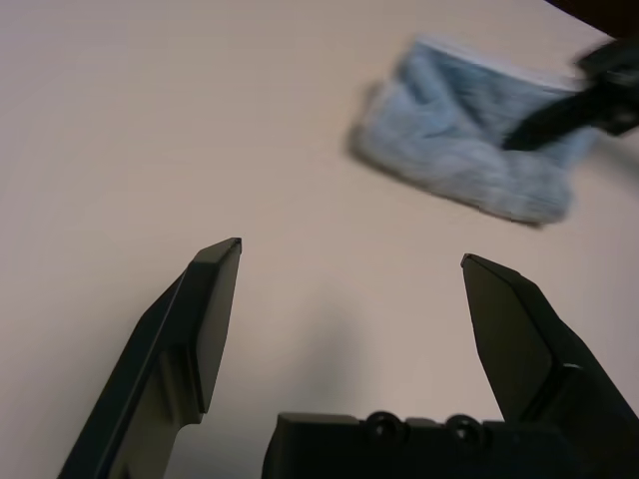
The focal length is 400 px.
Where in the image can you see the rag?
[469,164]

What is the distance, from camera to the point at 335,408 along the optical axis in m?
0.186

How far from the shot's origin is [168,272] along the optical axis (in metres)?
0.203

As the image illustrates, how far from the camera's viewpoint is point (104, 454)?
0.188 ft

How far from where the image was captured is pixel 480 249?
254mm

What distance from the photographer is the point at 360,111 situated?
0.985ft

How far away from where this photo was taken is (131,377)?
2.71 inches

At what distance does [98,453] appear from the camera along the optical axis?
0.057m

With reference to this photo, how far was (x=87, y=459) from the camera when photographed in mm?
56
